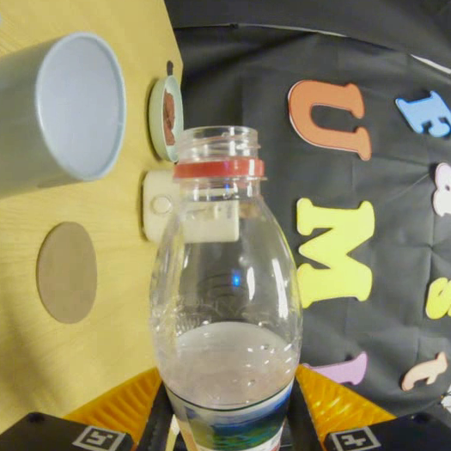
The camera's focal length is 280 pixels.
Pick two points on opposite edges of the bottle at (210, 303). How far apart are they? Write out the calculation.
Physical size ~ 5.4 cm
Edge pixels: (151, 305), (300, 300)
Size in pixels = sqrt((300 - 151)**2 + (305 - 300)**2) = 149 px
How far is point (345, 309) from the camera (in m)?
0.834
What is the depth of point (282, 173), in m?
0.759
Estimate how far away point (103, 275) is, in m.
0.326
